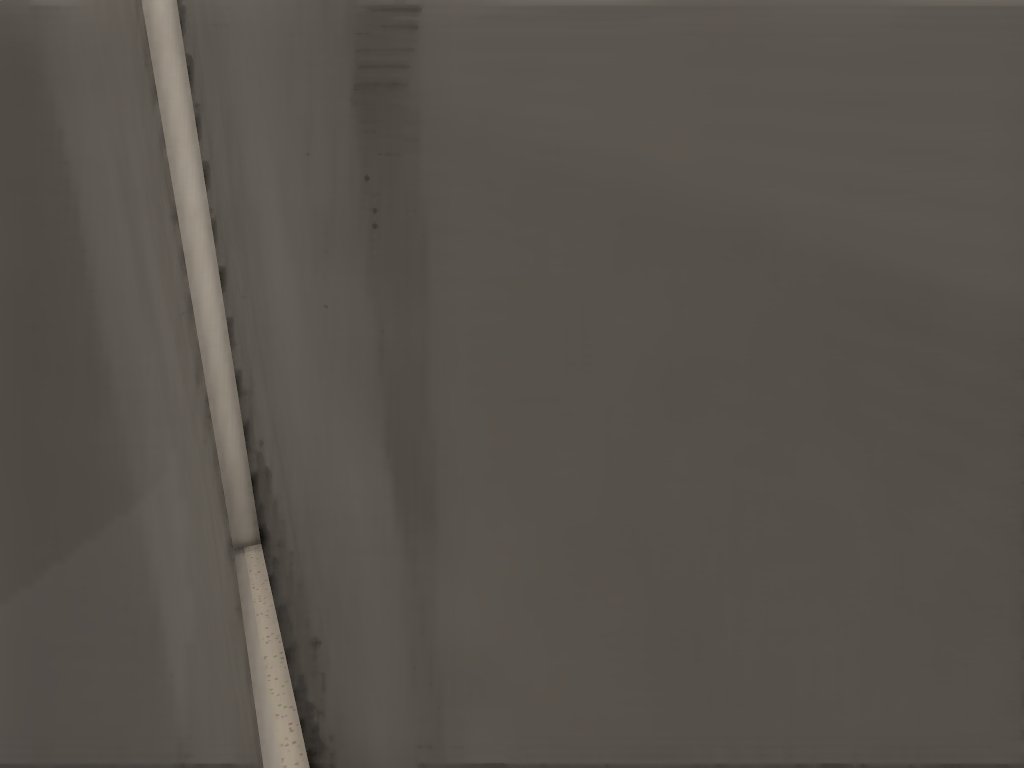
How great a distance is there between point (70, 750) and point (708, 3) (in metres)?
0.124

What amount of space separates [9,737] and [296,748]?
1.563 meters

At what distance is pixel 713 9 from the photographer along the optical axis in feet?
0.255

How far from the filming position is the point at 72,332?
153 mm

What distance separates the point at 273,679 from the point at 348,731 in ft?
3.961

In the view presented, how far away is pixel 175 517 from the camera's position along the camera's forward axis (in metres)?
0.333

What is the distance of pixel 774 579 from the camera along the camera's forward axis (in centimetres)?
8.2

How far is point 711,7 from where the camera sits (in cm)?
7.8

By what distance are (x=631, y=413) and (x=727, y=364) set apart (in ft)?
0.077

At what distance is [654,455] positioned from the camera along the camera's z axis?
102mm

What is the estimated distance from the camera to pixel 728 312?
3.26 inches

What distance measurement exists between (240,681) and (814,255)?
37.08 inches

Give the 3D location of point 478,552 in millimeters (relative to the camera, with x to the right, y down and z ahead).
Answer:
(-8, 42, 184)

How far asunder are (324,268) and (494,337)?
0.210 metres

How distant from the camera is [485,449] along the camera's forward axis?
167 millimetres

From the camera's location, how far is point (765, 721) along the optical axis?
0.088m

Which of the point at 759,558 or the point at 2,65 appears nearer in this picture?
the point at 759,558

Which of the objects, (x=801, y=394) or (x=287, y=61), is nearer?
(x=801, y=394)

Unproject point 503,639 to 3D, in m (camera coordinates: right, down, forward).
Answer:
(-0.002, 0.061, 0.176)

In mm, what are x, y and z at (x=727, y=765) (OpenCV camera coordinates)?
(28, 50, 97)

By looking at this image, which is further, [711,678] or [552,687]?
[552,687]

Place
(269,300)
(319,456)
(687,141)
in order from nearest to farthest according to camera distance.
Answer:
(687,141)
(319,456)
(269,300)

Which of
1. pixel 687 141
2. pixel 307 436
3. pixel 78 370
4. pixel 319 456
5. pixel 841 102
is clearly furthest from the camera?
pixel 307 436
